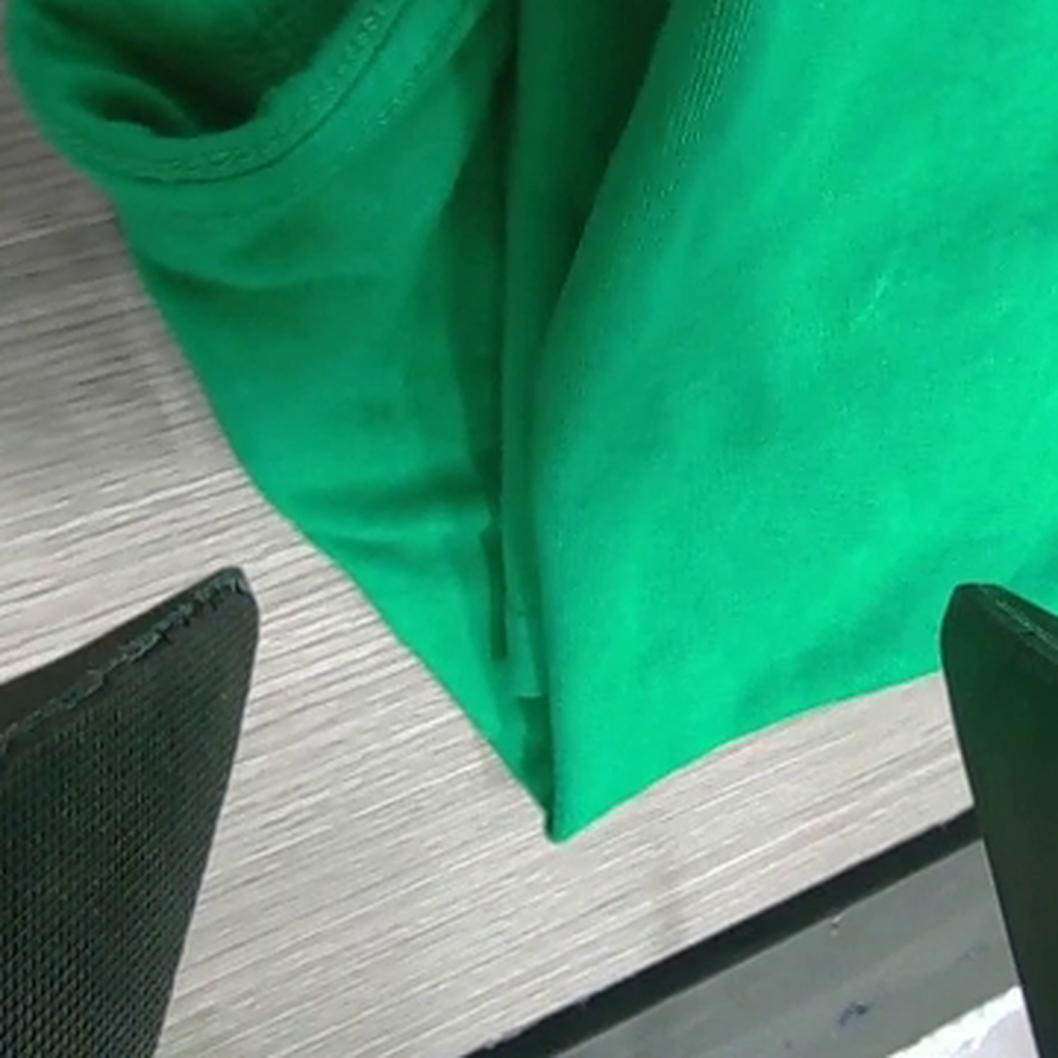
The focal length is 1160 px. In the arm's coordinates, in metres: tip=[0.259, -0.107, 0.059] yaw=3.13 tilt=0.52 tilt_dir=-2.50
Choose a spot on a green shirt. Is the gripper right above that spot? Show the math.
Green shirt: at (727, 201)
Spot straight below the gripper: (544, 506)
Gap right in the image ≈ 0.023 m
Gap up in the image ≈ 0.045 m
Image right, in the arm's axes = (cos(yaw), sin(yaw)) = (cos(3.13), sin(3.13)) = (-1.000, 0.012)
Image up, in the arm's axes = (-sin(yaw), cos(yaw)) = (-0.012, -1.000)
Move = gap right × image right + gap up × image up = 0.023 × (-1.000, 0.012) + 0.045 × (-0.012, -1.000) = (-0.024, -0.045) m
Target = tip + move = (0.259, -0.107) + (-0.024, -0.045) = (0.235, -0.152) m
Length of the move = √((-0.024)² + (-0.045)²) = 0.051 m
Lined up (within 0.02 m)? 0.051 ≥ 0.02, so no
